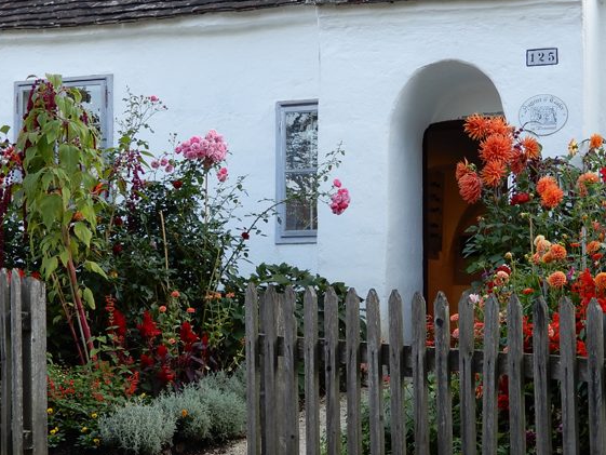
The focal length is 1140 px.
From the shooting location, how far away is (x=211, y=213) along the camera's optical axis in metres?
9.20

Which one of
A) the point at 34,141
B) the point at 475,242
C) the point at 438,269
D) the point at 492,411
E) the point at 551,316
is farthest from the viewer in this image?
the point at 438,269

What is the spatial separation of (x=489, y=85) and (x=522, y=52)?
1853mm

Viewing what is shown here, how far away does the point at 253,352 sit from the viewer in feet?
17.4

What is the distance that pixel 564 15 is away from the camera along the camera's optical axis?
31.3 feet

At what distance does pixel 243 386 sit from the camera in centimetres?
780

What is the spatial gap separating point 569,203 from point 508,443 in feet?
11.5

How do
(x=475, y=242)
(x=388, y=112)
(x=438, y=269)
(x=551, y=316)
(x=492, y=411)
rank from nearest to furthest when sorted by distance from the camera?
(x=492, y=411) → (x=551, y=316) → (x=475, y=242) → (x=388, y=112) → (x=438, y=269)

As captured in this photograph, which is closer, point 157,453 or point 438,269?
point 157,453

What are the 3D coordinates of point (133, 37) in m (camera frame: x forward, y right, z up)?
(12.04, -1.76, 1.98)

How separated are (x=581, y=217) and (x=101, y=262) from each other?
11.0 ft

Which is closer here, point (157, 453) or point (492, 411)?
point (492, 411)

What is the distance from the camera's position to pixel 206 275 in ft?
28.6

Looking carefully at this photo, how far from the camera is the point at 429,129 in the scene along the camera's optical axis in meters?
11.7

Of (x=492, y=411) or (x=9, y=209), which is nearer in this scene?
(x=492, y=411)

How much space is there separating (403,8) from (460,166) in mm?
3762

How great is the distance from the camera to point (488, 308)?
4.39m

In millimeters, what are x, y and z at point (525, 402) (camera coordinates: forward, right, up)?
(4931, 971, -764)

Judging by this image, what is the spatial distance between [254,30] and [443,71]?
2.06 meters

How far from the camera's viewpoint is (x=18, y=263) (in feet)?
27.7

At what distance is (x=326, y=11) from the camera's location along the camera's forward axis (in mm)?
10407

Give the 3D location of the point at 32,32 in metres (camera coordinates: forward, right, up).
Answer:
(12.47, -2.89, 2.09)

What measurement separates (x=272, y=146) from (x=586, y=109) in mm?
3233
